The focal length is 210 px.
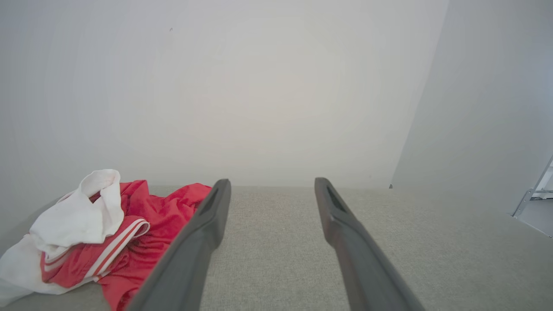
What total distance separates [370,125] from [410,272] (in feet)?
1.667

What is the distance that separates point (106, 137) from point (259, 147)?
1.402ft

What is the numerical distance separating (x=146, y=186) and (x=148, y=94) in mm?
321

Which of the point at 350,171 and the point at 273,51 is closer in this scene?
the point at 273,51

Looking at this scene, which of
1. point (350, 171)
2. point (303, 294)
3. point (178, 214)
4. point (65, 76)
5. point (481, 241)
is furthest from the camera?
point (350, 171)

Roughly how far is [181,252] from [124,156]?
0.674 m

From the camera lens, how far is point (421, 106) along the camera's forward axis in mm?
713

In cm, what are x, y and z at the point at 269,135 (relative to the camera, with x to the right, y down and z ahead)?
(-1.6, -4.4, 65.3)

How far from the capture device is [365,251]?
6.5cm

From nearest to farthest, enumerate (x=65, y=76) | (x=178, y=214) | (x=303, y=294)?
1. (x=303, y=294)
2. (x=178, y=214)
3. (x=65, y=76)

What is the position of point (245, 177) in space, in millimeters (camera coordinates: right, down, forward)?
(-94, 90, 690)

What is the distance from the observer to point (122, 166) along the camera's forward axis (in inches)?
24.10

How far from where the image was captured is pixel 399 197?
0.484 m

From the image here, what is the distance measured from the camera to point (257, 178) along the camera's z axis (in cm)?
70.1

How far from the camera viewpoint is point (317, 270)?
0.277 metres

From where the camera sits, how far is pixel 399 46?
24.66 inches

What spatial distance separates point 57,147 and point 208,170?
0.416m

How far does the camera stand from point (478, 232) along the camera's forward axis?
1.265 ft

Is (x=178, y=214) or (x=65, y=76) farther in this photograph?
(x=65, y=76)

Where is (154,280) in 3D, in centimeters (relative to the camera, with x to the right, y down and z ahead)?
(-3.1, 3.4, 5.4)

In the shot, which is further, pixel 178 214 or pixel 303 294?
pixel 178 214

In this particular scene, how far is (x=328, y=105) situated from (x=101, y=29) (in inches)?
24.26

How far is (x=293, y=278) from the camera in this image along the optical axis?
26.3 centimetres
